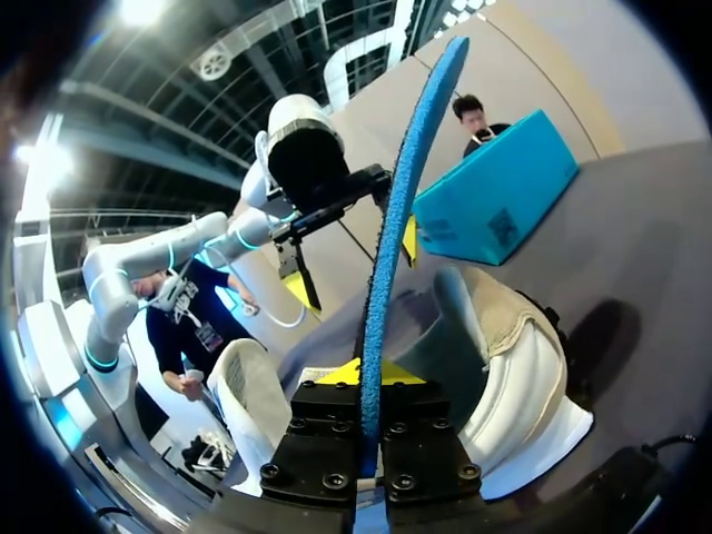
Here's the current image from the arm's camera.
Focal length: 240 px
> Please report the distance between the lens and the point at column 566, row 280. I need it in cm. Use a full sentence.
Seen from the camera, the point at column 566, row 280 lies at a depth of 17.1 cm.
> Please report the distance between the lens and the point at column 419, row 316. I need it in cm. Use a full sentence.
Seen from the camera, the point at column 419, row 316 lies at a depth of 36.1 cm.
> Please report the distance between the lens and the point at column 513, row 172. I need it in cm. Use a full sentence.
Seen from the camera, the point at column 513, row 172 lies at a depth of 27.9 cm.
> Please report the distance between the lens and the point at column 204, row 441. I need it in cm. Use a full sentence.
Seen from the camera, the point at column 204, row 441 lies at a depth of 135.0 cm.
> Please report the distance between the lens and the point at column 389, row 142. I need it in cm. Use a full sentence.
Seen from the camera, the point at column 389, row 142 lies at a depth of 166.1 cm.
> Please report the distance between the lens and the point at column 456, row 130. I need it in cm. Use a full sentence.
Seen from the camera, the point at column 456, row 130 lies at a depth of 151.1 cm.
